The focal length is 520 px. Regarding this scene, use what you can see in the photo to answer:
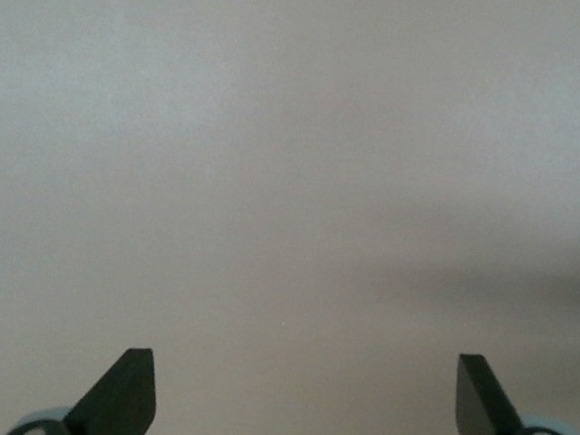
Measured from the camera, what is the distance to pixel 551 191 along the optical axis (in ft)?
2.070

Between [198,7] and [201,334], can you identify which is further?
[201,334]

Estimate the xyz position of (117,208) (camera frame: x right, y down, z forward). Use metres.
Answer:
(-0.205, -0.011, 0.636)

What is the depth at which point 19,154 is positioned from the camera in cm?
62.7

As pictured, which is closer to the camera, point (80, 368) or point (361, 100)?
point (361, 100)

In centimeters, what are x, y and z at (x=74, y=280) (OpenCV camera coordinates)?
(-25.7, 7.5, 64.9)

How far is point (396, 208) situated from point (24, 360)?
48.9cm

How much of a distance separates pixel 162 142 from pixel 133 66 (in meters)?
0.094

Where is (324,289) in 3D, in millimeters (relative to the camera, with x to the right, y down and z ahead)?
(44, 90, 649)

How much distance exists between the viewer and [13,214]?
25.10 inches

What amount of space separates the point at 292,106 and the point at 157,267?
25.5cm

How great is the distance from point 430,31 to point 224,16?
9.78 inches

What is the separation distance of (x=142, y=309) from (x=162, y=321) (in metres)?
0.028

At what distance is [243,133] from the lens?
2.045 ft

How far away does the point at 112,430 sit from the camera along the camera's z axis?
5.10 inches

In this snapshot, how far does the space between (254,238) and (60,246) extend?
0.230m

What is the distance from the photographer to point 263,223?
638 mm

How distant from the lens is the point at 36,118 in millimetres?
621

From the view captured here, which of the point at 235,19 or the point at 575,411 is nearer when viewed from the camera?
the point at 235,19

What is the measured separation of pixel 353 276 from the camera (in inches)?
25.47

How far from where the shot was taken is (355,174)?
2.065 ft
